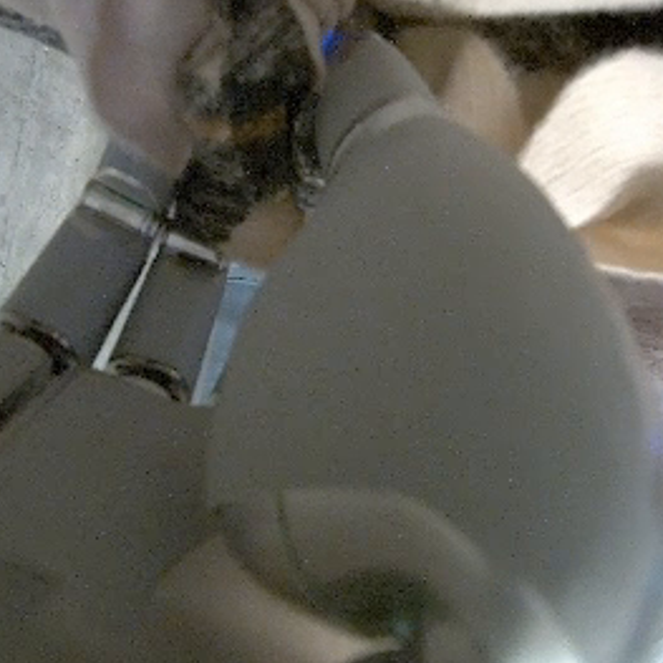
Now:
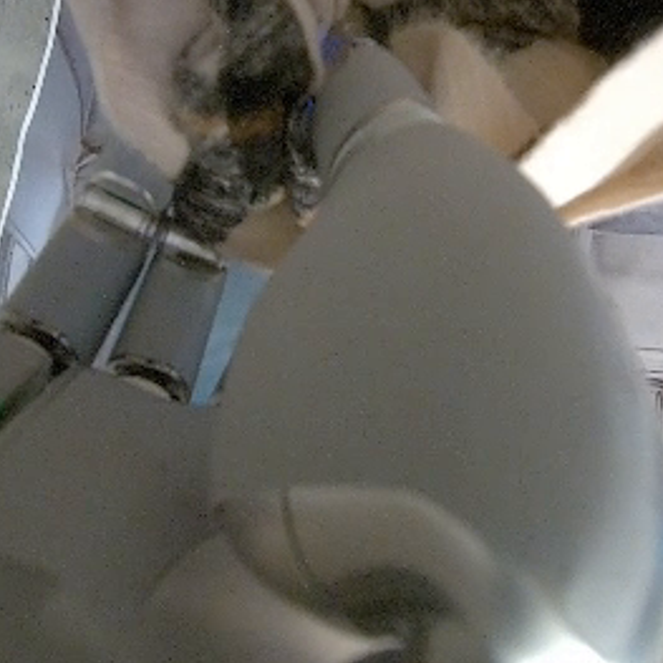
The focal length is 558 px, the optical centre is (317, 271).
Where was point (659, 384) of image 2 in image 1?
hidden
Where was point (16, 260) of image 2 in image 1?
hidden
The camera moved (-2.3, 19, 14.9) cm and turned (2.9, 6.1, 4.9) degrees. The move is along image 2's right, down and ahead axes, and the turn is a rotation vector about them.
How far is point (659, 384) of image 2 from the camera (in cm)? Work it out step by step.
Match in image 1: hidden, so can't triangulate
Estimated depth ≈ 45.5 cm
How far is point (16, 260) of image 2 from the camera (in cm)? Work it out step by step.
Match in image 1: hidden, so can't triangulate
Estimated depth ≈ 48.0 cm
